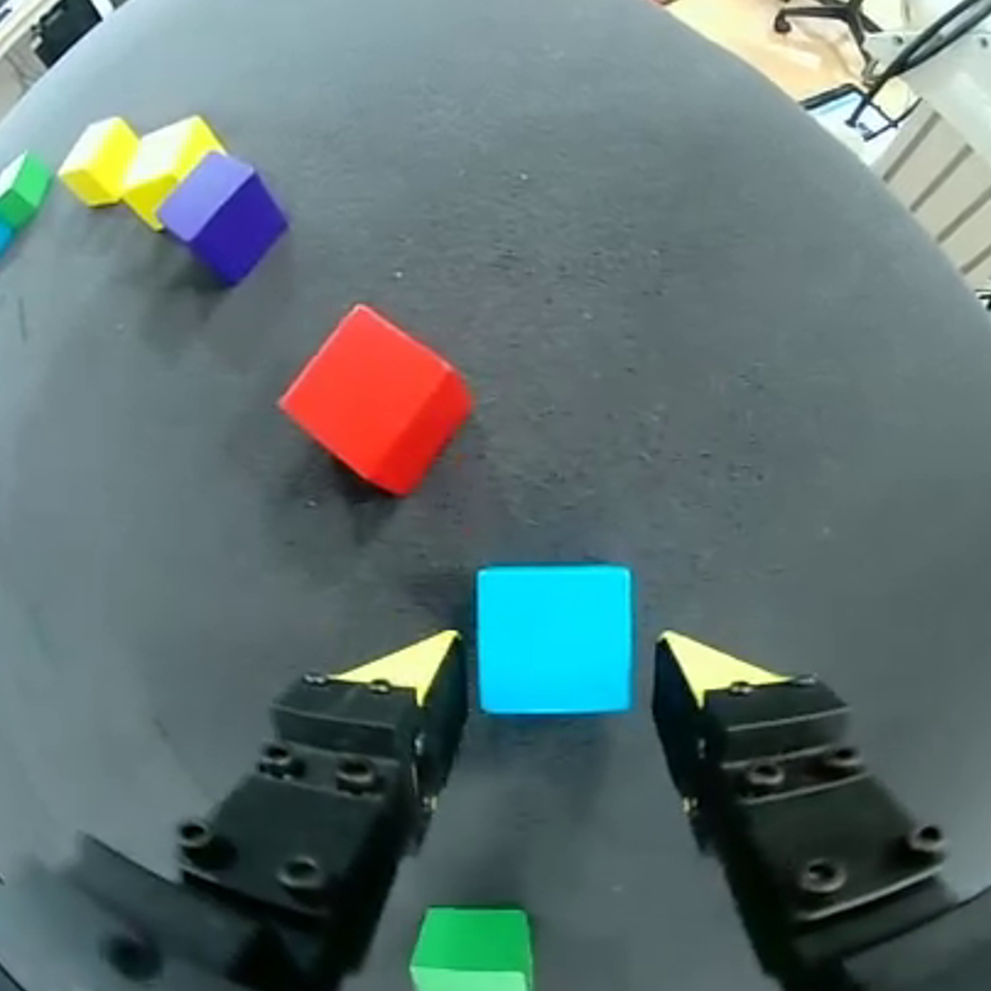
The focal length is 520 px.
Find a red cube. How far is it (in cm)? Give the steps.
Location: (376, 398)
Edges: (337, 458), (422, 344)
Apparent span = sqrt((422 - 337)^2 + (458 - 344)^2) = 142 px
Physical span: about 3.1 cm
Distance = focal length * physical span / apparent span = 520 * 3.1 / 142 = 11.4 cm
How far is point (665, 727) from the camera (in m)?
0.095
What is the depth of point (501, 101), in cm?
16.3
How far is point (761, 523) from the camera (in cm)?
13.2
